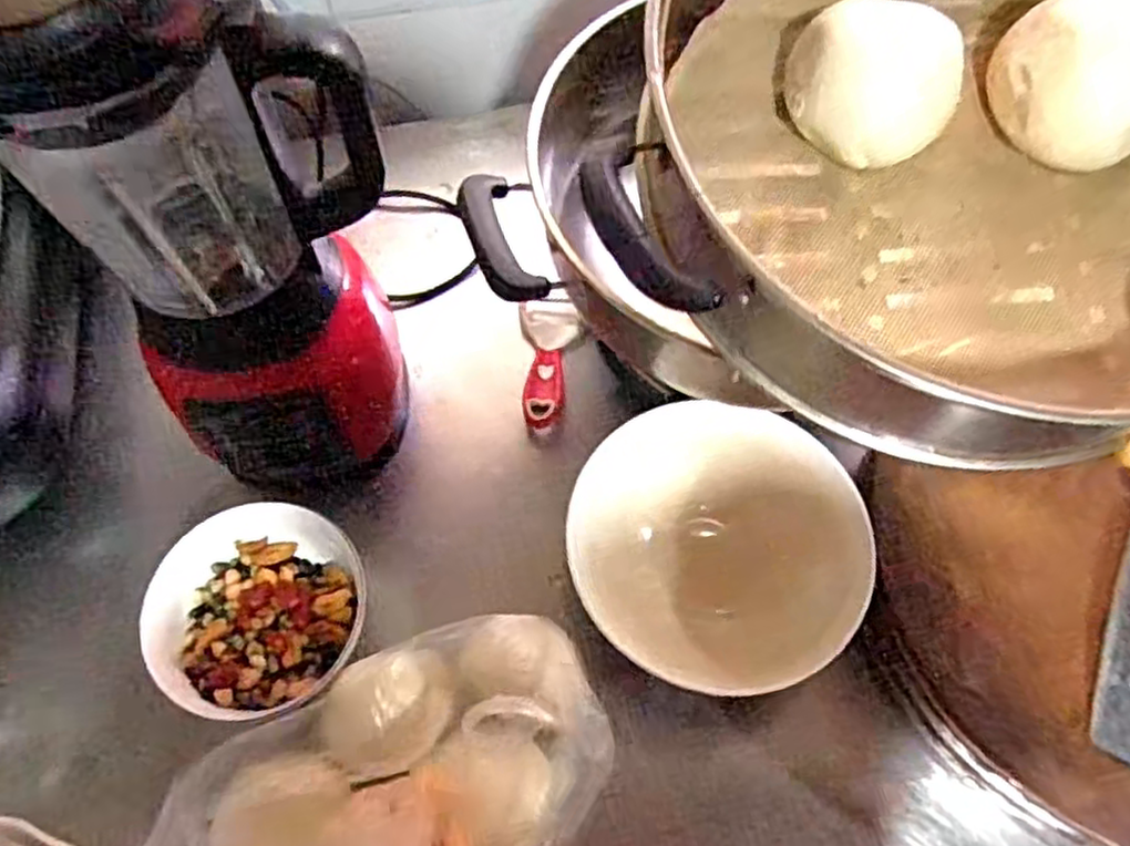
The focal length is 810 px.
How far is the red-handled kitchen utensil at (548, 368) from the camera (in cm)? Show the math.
Edge pixels: (539, 301), (544, 435)
Real size ≈ 12.0 cm
Size in the image = sqrt((544 - 539)^2 + (435 - 301)^2) = 134 px
Depth = focal length * real size / size in the image = 810 * 12.0 / 134 = 72.5 cm
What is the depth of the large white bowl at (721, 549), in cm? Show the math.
Edge pixels: (564, 547), (876, 547)
Real size ≈ 23.4 cm
Size in the image = 876 - 564 = 312 px
Depth = focal length * real size / size in the image = 810 * 23.4 / 312 = 60.8 cm
